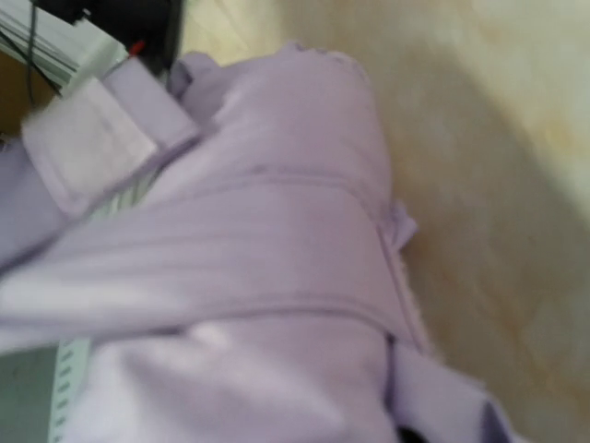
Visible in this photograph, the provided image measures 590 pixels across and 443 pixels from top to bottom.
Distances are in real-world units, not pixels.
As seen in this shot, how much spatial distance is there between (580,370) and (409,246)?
6.5 centimetres

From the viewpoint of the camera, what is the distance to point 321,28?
242mm

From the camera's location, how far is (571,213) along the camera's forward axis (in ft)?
0.378

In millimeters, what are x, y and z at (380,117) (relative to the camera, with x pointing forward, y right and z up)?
(183, 36, 41)

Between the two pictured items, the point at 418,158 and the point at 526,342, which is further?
the point at 418,158

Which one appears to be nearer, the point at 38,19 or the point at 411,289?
the point at 411,289

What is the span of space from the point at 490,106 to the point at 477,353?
81mm

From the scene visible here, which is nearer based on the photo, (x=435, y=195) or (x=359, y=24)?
(x=435, y=195)

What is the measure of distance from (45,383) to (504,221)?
302 millimetres

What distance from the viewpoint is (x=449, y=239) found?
0.458 feet

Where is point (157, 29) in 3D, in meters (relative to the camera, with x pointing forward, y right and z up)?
(0.427, -0.129, 0.185)

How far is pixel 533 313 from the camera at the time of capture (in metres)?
0.112

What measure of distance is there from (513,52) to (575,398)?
0.114 metres

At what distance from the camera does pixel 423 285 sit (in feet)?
0.458

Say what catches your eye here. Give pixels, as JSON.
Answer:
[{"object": "strap band", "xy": [230, 249]}, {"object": "canopy", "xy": [277, 369]}]

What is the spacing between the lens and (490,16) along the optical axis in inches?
6.44

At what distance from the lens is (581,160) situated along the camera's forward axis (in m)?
0.119

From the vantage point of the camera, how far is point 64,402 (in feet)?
0.860
